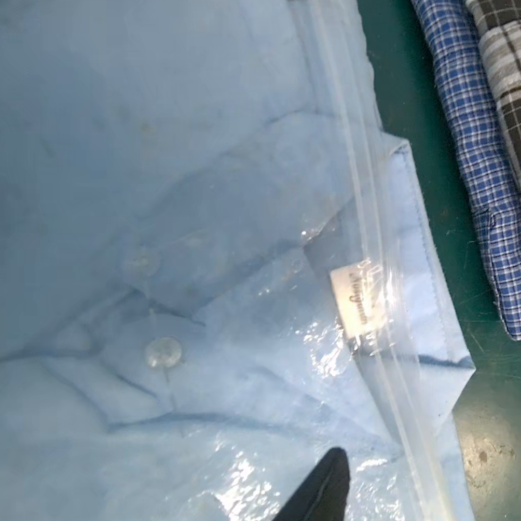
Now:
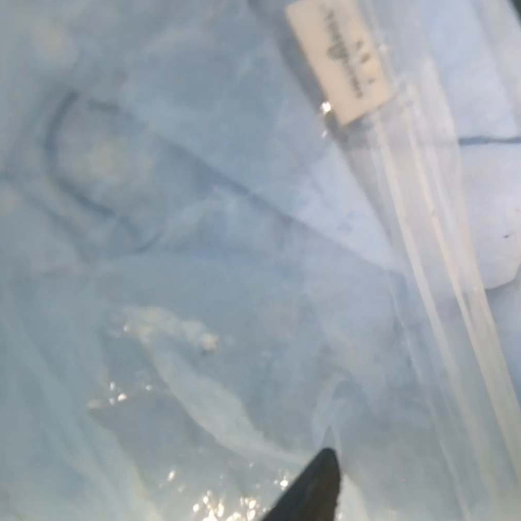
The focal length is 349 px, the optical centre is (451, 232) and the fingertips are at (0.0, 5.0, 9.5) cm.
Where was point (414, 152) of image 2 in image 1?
[395, 361]
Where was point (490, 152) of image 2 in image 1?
[434, 368]
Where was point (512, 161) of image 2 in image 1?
[445, 375]
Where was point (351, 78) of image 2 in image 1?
[361, 313]
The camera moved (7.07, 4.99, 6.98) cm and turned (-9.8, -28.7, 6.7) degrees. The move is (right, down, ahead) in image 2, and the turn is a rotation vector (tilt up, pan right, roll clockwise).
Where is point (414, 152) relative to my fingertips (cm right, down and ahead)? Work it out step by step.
In image 1: (395, 361)
Lens distortion: small
With the camera's turn undone = (395, 361) rotated by (9.8, 28.7, -6.7) degrees = (586, 296)
Disparity in x = 586 - 414 = 172 px
Pixels from centre = 586 - 451 = 135 px
Depth = (focal length * move right - pixels from centre * move ahead) / disparity = (349 * 7.07 - 135 * 6.98) / 172 = (2467.43 - 942.3) / 172 = 1525.13 / 172 = 8.9 cm
Right of the camera: about -1.0 cm
Down from the camera: about -1.9 cm
Offset = (right, down, depth) - fingertips = (-1.0, -1.9, 8.9) - (0.0, 5.0, 9.5) = (-1.0, -6.9, -0.6) cm
Is that point where the fingertips would close? no
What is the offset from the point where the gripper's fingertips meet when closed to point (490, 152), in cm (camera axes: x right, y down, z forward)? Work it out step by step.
In image 1: (434, 368)
Lens distortion: small, but non-square pixels can throw off triangulation
Depth by eye: about 9.3 cm
Right of the camera = (x - centre x) * depth / focal length = (490 - 451) * 9.3 / 349 = 1.0 cm
Down from the camera = (y - centre y) * depth / focal length = (152 - 232) * 9.3 / 349 = -2.1 cm
Offset = (right, down, depth) - fingertips = (1.0, -2.1, 9.3) - (0.0, 5.0, 9.5) = (1.0, -7.1, -0.2) cm
Is that point where the fingertips would close? no
